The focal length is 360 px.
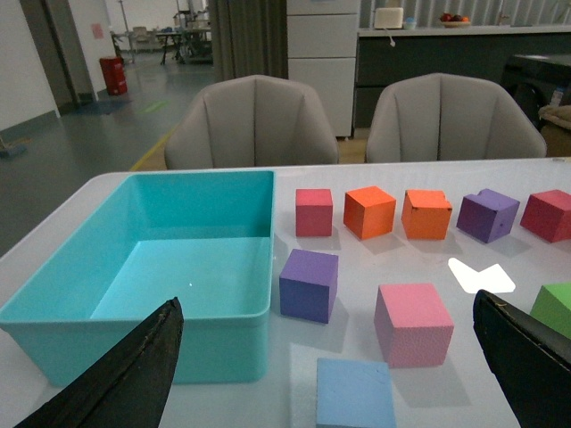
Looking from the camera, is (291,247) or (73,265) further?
(291,247)

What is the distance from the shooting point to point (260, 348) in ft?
1.076

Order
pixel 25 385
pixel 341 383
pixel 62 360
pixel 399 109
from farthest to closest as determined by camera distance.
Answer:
pixel 399 109 > pixel 25 385 > pixel 62 360 > pixel 341 383

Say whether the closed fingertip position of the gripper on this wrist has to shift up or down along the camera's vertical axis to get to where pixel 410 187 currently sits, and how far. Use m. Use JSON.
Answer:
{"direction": "up", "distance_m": 0.087}

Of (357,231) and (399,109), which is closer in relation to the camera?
(357,231)

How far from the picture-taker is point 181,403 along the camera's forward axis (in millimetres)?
343

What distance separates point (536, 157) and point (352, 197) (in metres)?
0.659

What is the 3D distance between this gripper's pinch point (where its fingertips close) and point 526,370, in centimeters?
5.2

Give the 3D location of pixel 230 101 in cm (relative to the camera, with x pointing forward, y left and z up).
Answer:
(104.1, 16.0, 34.5)

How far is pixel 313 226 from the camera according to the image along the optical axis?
577 millimetres

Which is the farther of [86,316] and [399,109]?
[399,109]

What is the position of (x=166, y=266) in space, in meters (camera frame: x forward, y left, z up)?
(0.533, 0.178, -0.071)

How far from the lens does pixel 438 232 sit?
560 millimetres

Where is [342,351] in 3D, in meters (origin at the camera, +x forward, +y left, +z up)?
(0.392, -0.062, -0.146)

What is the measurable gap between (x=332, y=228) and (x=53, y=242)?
18.75 inches

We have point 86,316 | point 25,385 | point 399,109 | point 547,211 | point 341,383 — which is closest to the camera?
point 341,383

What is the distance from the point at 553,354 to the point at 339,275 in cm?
43.7

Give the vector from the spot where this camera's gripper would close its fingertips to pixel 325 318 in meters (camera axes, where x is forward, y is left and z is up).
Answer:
(0.318, -0.038, -0.096)

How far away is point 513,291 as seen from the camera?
18.44 inches

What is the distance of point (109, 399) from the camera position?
0.216 ft

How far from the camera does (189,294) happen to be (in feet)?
1.567

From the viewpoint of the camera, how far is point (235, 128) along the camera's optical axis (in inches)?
41.54

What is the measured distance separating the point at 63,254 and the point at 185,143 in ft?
2.156

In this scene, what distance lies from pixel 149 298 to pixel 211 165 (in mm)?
653

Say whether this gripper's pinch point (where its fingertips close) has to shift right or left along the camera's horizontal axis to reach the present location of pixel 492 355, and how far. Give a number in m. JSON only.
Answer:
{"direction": "right", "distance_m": 0.045}

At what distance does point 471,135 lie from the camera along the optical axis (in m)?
1.013

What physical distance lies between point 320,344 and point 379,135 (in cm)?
71.2
